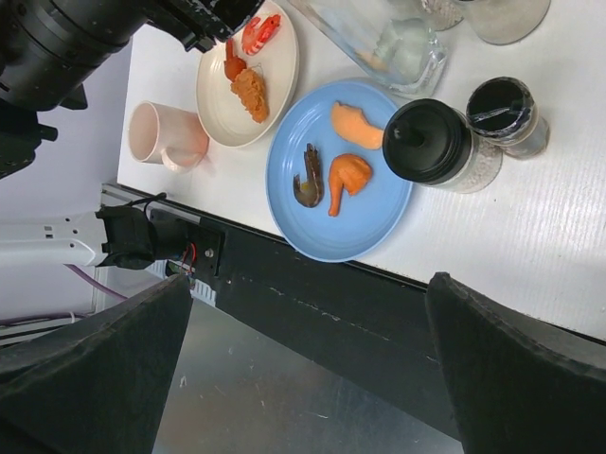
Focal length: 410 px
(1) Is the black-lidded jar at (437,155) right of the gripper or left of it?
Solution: Right
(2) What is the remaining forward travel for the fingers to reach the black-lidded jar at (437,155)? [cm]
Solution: 14.6 centimeters
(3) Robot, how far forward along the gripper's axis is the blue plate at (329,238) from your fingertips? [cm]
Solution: 21.6 centimeters
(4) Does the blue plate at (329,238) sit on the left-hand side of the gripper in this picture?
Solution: No
